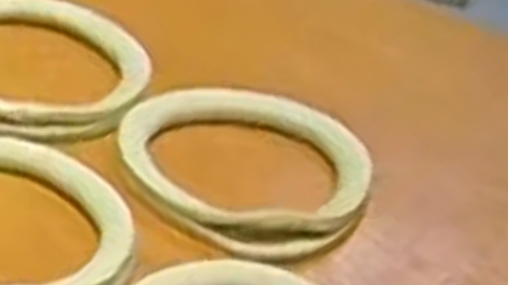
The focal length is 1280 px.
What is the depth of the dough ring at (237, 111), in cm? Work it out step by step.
Edge pixels: (116, 131), (367, 203)
True size ≈ 15.8 cm
Apparent size = √((367 − 116)² + (203 − 131)²) = 261 px
Distance = focal length × true size ÷ apparent size = 1280 × 15.8 ÷ 261 = 77.5 cm
